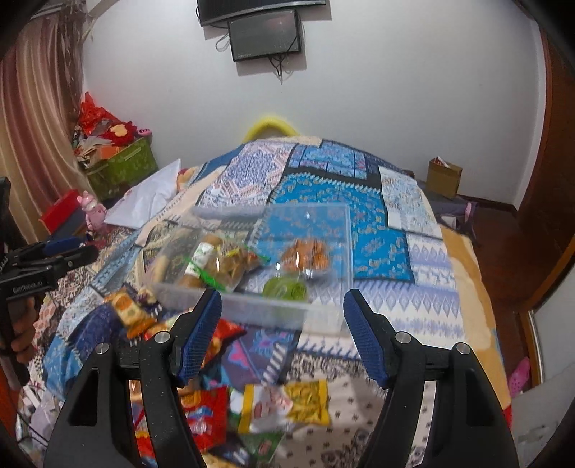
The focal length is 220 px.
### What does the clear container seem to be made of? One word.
Plastic

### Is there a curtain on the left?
Yes, a brownish one.

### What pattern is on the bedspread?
It has a patchwork look with blue and white sections and small repeated motifs.

### What's the z-distance of the orange snack bag @ (305, 253) from the camera in mm? Just the number.
282

